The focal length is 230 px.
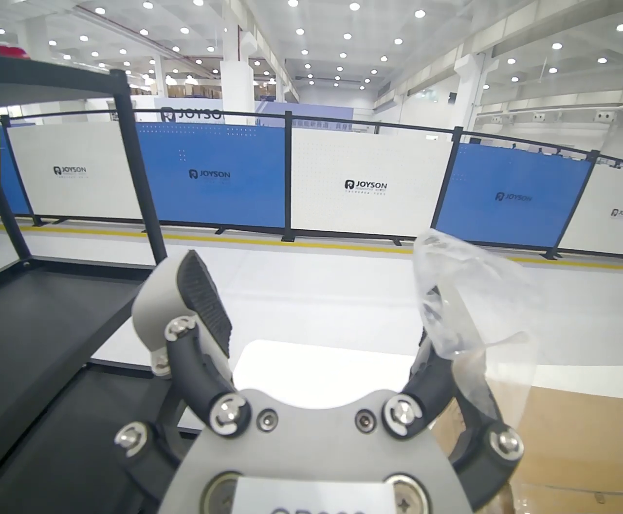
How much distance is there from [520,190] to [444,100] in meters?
4.78

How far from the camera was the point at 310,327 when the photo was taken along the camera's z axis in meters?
1.38

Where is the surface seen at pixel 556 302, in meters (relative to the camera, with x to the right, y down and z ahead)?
(1.899, 0.364, 1.719)

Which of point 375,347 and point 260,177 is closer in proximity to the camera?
point 375,347

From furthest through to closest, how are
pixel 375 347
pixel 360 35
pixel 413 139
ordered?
1. pixel 360 35
2. pixel 413 139
3. pixel 375 347

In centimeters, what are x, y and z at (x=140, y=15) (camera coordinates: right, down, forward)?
(-328.8, -448.6, 379.3)

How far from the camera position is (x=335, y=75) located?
586.5 centimetres

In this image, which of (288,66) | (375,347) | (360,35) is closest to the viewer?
(375,347)

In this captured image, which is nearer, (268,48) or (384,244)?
(384,244)

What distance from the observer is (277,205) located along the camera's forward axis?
7.460 feet

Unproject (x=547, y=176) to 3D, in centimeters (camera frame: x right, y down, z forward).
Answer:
(221.7, -77.7, 207.7)

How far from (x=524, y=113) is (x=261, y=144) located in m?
6.09

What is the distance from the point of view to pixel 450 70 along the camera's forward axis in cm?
512.9

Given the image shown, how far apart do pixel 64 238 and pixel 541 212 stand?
15.521 ft

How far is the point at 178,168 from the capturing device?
2.09 m

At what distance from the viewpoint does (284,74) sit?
569.8cm

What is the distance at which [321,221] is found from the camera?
2362mm

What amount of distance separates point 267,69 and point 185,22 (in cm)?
203.6

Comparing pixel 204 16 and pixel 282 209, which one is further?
pixel 204 16

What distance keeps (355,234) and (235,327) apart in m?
1.55

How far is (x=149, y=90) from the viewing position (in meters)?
4.91

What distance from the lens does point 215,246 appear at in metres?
2.21

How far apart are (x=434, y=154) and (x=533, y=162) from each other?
95.8 centimetres
